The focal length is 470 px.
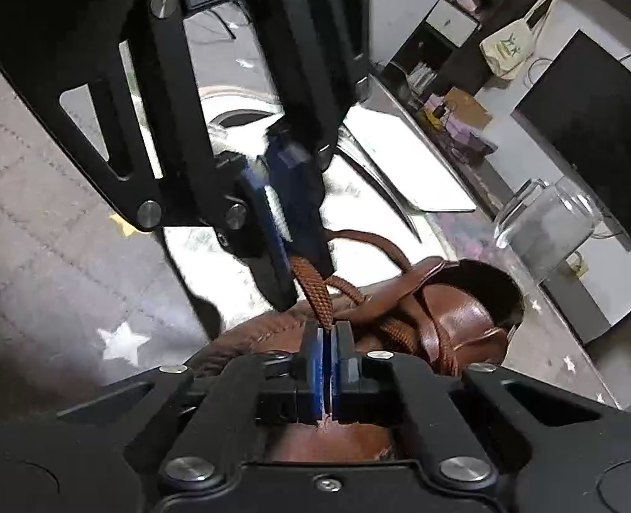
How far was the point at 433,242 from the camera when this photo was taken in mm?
495

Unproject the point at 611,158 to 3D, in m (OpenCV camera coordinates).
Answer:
(1.500, -0.469, 2.002)

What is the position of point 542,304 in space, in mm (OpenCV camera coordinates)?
(298, 68, 570)

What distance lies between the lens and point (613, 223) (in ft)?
6.622

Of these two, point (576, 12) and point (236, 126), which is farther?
point (576, 12)

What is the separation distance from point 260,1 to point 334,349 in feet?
0.329

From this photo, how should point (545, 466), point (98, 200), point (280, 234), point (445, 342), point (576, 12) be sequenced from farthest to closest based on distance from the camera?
point (576, 12) > point (98, 200) > point (445, 342) > point (280, 234) > point (545, 466)

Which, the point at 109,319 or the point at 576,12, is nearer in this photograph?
the point at 109,319

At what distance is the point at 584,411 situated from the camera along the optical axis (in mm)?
69

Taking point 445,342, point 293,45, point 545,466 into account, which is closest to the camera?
point 545,466

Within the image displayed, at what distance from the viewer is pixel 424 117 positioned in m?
2.403

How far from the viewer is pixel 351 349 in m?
0.119

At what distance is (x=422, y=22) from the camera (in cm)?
252.8

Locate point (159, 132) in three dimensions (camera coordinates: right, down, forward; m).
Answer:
(-0.040, -0.031, 0.113)

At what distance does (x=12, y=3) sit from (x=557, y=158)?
2.615 m

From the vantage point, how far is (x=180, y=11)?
10.1 centimetres

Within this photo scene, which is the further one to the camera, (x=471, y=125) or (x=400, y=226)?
(x=471, y=125)

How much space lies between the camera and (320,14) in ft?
0.431

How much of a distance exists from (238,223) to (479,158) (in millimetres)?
2625

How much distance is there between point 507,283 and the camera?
307 millimetres

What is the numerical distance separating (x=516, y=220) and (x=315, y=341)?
18.10 inches

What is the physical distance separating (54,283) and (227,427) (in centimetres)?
17.8

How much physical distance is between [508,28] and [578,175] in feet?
3.001
